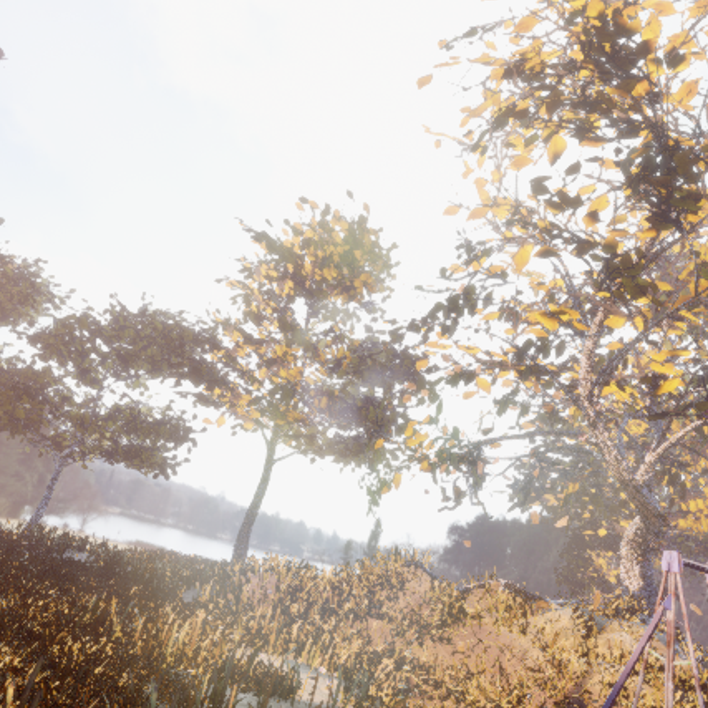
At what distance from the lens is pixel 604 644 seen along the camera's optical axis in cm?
2216

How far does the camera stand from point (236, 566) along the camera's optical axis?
26.1 m

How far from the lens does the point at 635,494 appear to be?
2538 cm

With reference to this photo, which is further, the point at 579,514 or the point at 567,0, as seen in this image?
the point at 579,514

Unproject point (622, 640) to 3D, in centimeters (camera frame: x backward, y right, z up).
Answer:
(-2185, 1081, -1162)

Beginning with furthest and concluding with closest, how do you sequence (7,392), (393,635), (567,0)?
(7,392), (393,635), (567,0)

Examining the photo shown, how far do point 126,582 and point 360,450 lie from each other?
27661 mm

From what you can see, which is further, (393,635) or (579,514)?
(579,514)

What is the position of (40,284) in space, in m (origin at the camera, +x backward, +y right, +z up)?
(-41.40, -25.07, 5.51)

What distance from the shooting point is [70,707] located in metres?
8.67

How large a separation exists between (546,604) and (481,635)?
28.8ft

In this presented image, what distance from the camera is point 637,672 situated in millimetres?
19544

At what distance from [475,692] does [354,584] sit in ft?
26.6

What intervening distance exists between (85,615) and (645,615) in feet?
85.8

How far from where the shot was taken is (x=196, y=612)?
18.4 m

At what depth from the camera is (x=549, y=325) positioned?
19.9 m

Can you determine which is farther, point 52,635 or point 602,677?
point 602,677

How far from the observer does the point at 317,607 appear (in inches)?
890

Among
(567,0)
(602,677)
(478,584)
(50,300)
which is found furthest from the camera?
(50,300)

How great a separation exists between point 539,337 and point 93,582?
753 inches

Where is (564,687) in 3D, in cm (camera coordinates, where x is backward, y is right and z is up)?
(-1901, 740, -1180)

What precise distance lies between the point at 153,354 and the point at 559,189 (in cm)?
3257

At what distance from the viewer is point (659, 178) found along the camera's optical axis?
62.0 feet
